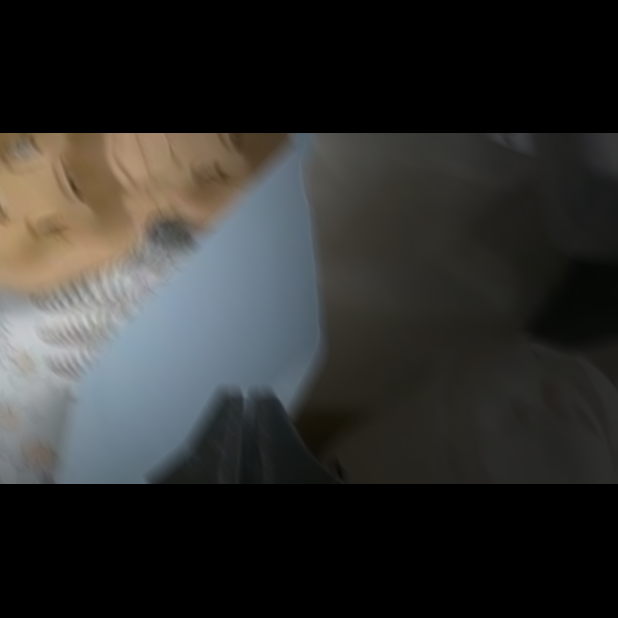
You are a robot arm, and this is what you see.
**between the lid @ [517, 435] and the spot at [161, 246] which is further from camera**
The more distant is the spot at [161, 246].

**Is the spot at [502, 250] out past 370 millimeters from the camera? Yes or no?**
no

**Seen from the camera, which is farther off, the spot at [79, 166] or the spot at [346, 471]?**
The spot at [79, 166] is further away.

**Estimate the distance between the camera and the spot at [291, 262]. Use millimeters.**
169 millimeters, roughly.

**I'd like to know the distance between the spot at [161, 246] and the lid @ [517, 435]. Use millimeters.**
271 millimeters or so.

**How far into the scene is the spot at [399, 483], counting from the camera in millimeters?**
272 millimeters, roughly.

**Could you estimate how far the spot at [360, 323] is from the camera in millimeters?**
It's 259 millimeters away.

